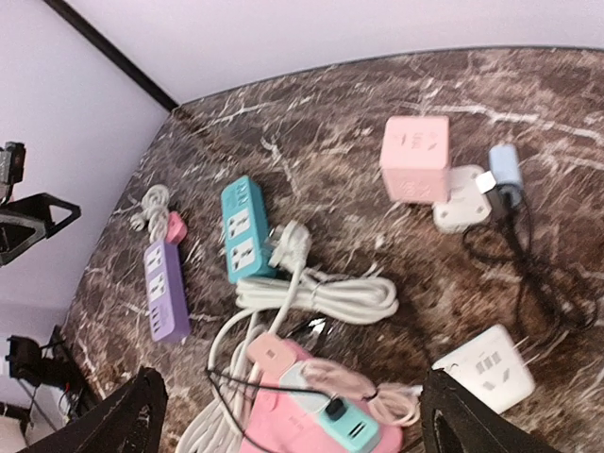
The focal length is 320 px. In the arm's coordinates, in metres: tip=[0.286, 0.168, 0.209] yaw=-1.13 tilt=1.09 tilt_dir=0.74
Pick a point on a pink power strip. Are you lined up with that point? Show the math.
Pink power strip: at (279, 427)
Spot straight below the gripper: (388, 396)
Gap right in the picture ≈ -0.099 m
Gap up in the picture ≈ -0.021 m
Picture right, in the arm's axes = (cos(yaw), sin(yaw)) = (cos(-1.13), sin(-1.13)) = (0.427, -0.904)
Picture up, in the arm's axes = (-sin(yaw), cos(yaw)) = (0.904, 0.427)
Move = gap right × picture right + gap up × picture up = -0.099 × (0.427, -0.904) + (-0.021) × (0.904, 0.427) = (-0.061, 0.081) m
New position = tip + move = (0.286, 0.168) + (-0.061, 0.081) = (0.225, 0.249) m
Distance to move = √((-0.061)² + 0.081²) = 0.101 m
Lined up (within 0.02 m)? 0.101 ≥ 0.02, so no
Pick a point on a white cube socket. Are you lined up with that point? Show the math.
White cube socket: at (466, 208)
Spot straight below the gripper: (388, 396)
Gap right in the picture ≈ 0.084 m
Gap up in the picture ≈ 0.156 m
Picture right, in the arm's axes = (cos(yaw), sin(yaw)) = (cos(-1.13), sin(-1.13)) = (0.427, -0.904)
Picture up, in the arm's axes = (-sin(yaw), cos(yaw)) = (0.904, 0.427)
Move = gap right × picture right + gap up × picture up = 0.084 × (0.427, -0.904) + 0.156 × (0.904, 0.427) = (0.177, -0.009) m
New position = tip + move = (0.286, 0.168) + (0.177, -0.009) = (0.463, 0.159) m
Distance to move = √(0.177² + (-0.009)²) = 0.177 m
Lined up (within 0.02 m)? 0.177 ≥ 0.02, so no
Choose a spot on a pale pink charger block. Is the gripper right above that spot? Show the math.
Pale pink charger block: at (413, 159)
Spot straight below the gripper: (388, 396)
Gap right in the picture ≈ 0.049 m
Gap up in the picture ≈ 0.180 m
Picture right, in the arm's axes = (cos(yaw), sin(yaw)) = (cos(-1.13), sin(-1.13)) = (0.427, -0.904)
Picture up, in the arm's axes = (-sin(yaw), cos(yaw)) = (0.904, 0.427)
Move = gap right × picture right + gap up × picture up = 0.049 × (0.427, -0.904) + 0.180 × (0.904, 0.427) = (0.184, 0.033) m
New position = tip + move = (0.286, 0.168) + (0.184, 0.033) = (0.470, 0.201) m
Distance to move = √(0.184² + 0.033²) = 0.187 m
Lined up (within 0.02 m)? 0.187 ≥ 0.02, so no
